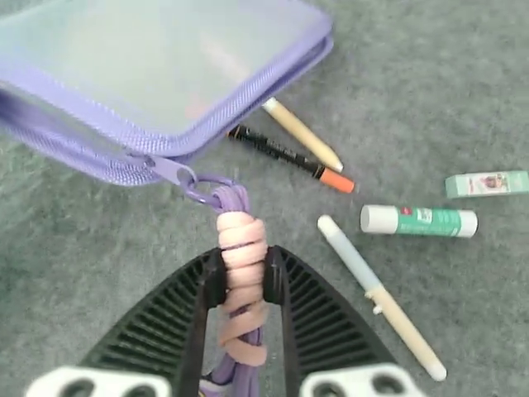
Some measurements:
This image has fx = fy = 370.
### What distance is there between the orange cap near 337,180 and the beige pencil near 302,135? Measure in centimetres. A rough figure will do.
4 cm

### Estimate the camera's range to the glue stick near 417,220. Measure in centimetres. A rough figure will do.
26 cm

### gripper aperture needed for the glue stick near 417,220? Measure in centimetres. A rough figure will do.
2 cm

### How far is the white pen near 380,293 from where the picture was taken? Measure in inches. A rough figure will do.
10 in

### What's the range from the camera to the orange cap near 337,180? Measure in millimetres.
273 mm

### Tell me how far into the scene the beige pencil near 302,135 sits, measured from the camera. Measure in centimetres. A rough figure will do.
28 cm

